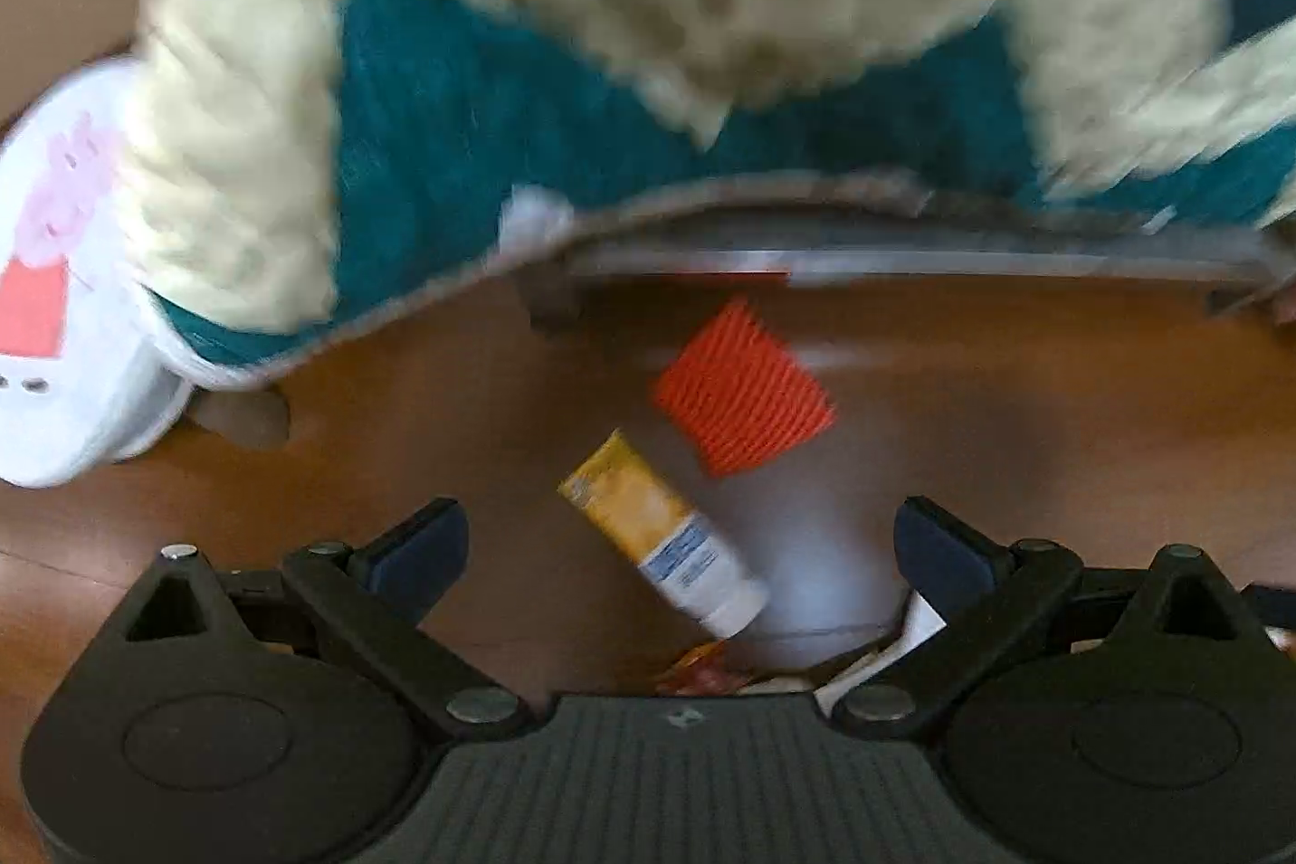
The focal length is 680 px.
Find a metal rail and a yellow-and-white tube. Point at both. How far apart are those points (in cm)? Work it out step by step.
Metal rail: pixel (871, 261), depth: about 37.0 cm
Yellow-and-white tube: pixel (636, 501), depth: about 38.5 cm
Offset in the image plane: about 19.1 cm
Depth offset = 38.5 - 37.0 = 1.5 cm
Distance = sqrt(offset in the image plane^2 + depth offset^2) = sqrt(19.1^2 + 1.5^2) = 19.2 cm
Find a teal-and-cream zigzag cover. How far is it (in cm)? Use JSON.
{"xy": [690, 13], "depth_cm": 15.0}
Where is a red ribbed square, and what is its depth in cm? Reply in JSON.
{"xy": [745, 402], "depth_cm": 43.9}
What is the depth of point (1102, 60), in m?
0.14
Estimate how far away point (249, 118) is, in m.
0.13
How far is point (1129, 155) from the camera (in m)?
0.19
